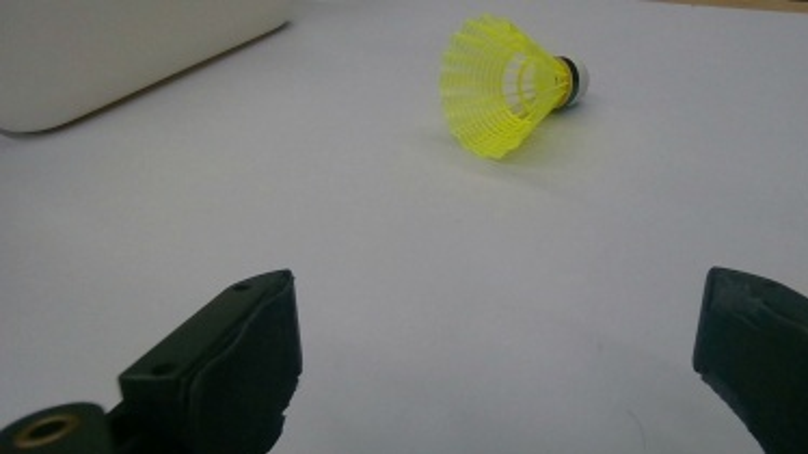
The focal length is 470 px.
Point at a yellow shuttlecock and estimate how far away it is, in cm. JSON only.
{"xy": [506, 83], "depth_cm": 25.7}
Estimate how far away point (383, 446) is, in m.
0.14
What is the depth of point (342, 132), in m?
0.27
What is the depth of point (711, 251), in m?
0.18
